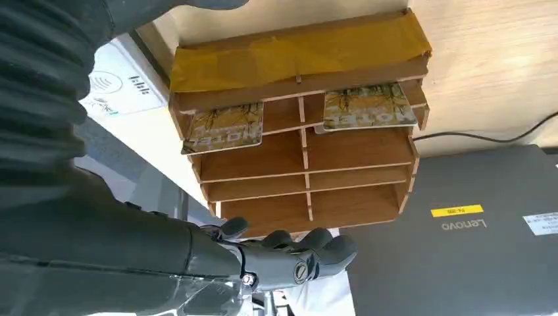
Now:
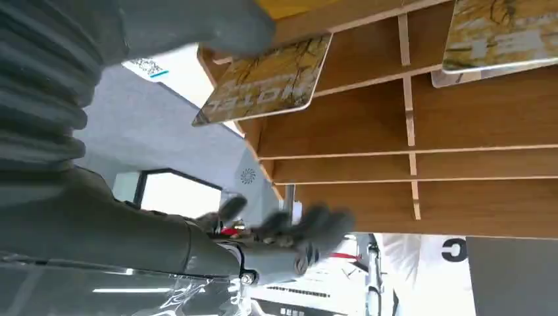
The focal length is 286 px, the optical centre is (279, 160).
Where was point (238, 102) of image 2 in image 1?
[213, 140]
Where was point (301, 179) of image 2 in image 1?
[232, 196]
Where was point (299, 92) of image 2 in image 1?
[253, 135]
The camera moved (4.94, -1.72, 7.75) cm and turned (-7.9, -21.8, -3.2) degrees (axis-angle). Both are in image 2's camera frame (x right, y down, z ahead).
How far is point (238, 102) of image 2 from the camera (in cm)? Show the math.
Same point in image 1: (213, 140)
Lens distortion: small
Corrected for the turn = (213, 140) rotated by (7.9, 21.8, 3.2) degrees = (326, 99)
Shift in x = 326 − 238 = 88 px
Pixels from centre = 326 − 279 = 47 px
Depth = (focal length × move right − pixels from centre × move ahead) / shift = (286 × 4.94 − 47 × 7.75) / 88 = (1412.84 − 364.25) / 88 = 1048.59 / 88 = 11.9 cm
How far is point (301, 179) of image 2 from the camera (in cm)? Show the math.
Same point in image 1: (232, 196)
Lens distortion: small
Corrected for the turn = (232, 196) rotated by (7.9, 21.8, 3.2) degrees = (341, 156)
Shift in x = 341 − 301 = 40 px
Pixels from centre = 341 − 279 = 62 px
Depth = (focal length × move right − pixels from centre × move ahead) / shift = (286 × 4.94 − 62 × 7.75) / 40 = (1412.84 − 480.5) / 40 = 932.34 / 40 = 23.3 cm
